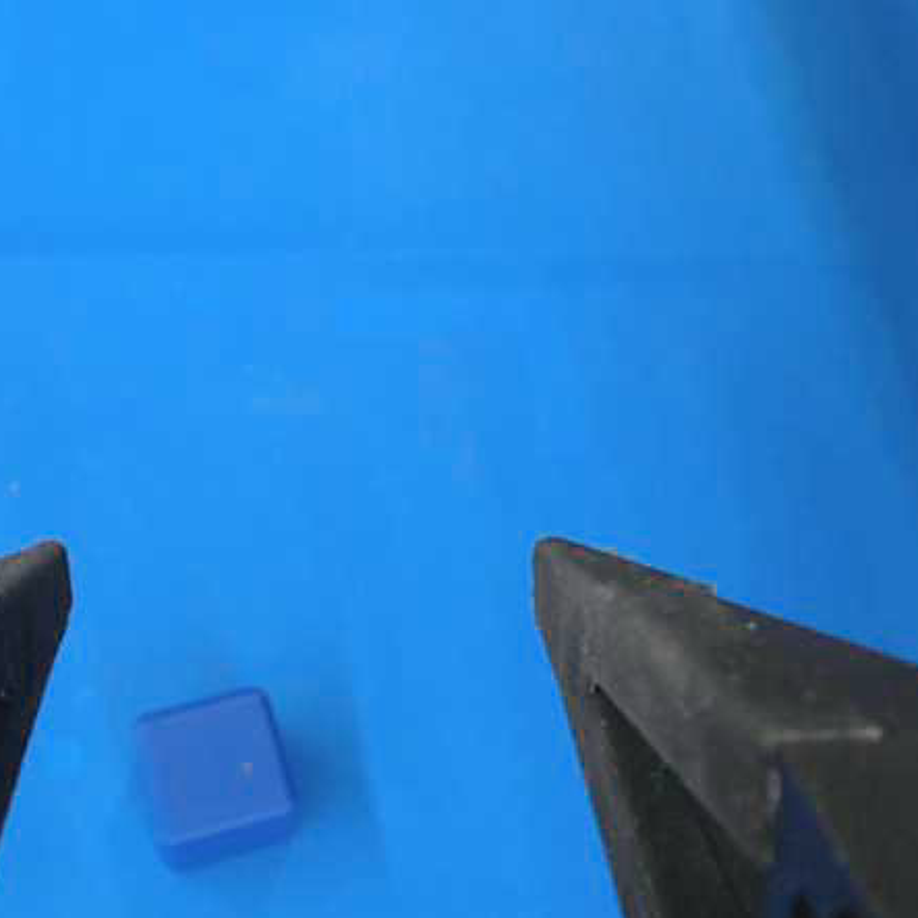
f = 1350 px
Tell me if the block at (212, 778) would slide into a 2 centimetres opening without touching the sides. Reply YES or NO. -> NO.
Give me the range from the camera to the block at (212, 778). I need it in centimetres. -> Around 37.7 centimetres.
